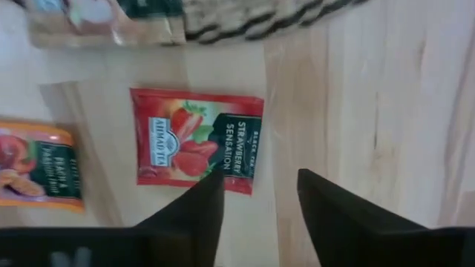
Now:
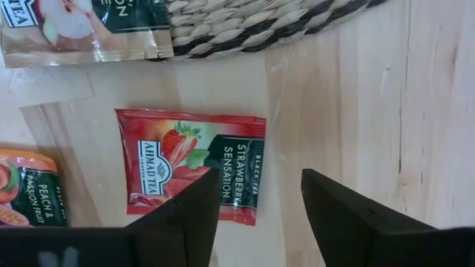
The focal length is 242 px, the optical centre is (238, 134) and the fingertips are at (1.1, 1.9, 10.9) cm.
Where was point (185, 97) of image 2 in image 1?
[193, 79]
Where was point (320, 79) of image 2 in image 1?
[311, 66]
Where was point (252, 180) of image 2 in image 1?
[250, 153]
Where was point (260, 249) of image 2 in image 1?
[254, 216]
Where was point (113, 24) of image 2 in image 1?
[133, 11]
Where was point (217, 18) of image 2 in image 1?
[224, 9]
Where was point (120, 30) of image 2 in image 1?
[139, 17]
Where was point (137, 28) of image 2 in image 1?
[154, 16]
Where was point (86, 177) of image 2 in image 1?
[99, 151]
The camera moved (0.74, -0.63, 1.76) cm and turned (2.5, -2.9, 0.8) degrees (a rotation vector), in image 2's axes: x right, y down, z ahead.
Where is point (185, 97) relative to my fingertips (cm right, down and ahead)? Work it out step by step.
Same point in image 1: (193, 79)
Lens distortion: small
With the camera's turn undone = (193, 79) rotated by (-2.5, 2.9, -0.8) degrees = (205, 91)
Shift in x = 205 − 185 = 20 px
Pixels from centre = 205 − 238 = -33 px
Depth = (focal length × move right − pixels from centre × move ahead) ÷ shift = (242 × 0.74 − (-33) × 1.76) ÷ 20 = (179.08 − (-58.08)) ÷ 20 = 237.16 ÷ 20 = 11.9 cm
Right of the camera = (x − centre x) × depth ÷ focal length = (185 − 238) × 11.9 ÷ 242 = -2.6 cm
Down from the camera = (y − centre y) × depth ÷ focal length = (97 − 134) × 11.9 ÷ 242 = -1.8 cm
Offset = (right, down, depth) − fingertips = (-2.6, -1.8, 11.9) − (1.1, 1.9, 10.9) = (-3.7, -3.7, 1.0) cm
Between the fingers? no
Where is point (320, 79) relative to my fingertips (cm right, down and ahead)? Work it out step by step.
Same point in image 1: (311, 66)
Lens distortion: small
With the camera's turn undone = (311, 66) rotated by (-2.5, 2.9, -0.8) degrees = (323, 75)
Shift in y = 75 − 79 = -4 px, too small to triangulate
Depth ≈ 11.5 cm
Right of the camera = (x − centre x) × depth ÷ focal length = (320 − 238) × 11.5 ÷ 242 = 3.9 cm
Down from the camera = (y − centre y) × depth ÷ focal length = (79 − 134) × 11.5 ÷ 242 = -2.6 cm
Offset = (right, down, depth) − fingertips = (3.9, -2.6, 11.5) − (1.1, 1.9, 10.9) = (2.8, -4.5, 0.6) cm
Between the fingers? no
